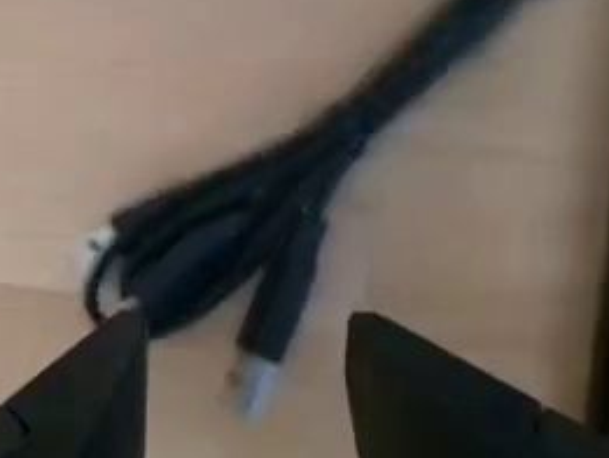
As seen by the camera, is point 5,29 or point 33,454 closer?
point 33,454

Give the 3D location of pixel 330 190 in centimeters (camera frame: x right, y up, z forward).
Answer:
(0.5, 0.9, 18.0)

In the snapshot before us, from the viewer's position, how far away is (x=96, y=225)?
17.9cm

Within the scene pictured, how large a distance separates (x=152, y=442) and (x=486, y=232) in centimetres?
9.3

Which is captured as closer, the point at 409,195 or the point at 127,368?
the point at 127,368

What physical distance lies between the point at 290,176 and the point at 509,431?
110mm

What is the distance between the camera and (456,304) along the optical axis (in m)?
0.185

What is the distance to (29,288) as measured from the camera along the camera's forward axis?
178 mm

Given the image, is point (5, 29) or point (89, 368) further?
point (5, 29)

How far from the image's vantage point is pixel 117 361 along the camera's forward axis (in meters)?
0.084

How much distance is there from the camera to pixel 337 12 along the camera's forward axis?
0.182 m

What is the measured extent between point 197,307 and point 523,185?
0.081 metres

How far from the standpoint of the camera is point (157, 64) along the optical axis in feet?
0.589

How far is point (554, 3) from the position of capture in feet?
0.607

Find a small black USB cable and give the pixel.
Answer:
(309, 183)

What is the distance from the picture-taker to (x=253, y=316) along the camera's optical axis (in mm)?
181

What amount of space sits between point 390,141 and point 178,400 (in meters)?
0.080

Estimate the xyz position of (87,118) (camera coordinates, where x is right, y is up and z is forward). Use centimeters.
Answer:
(-5.3, 2.7, 17.9)
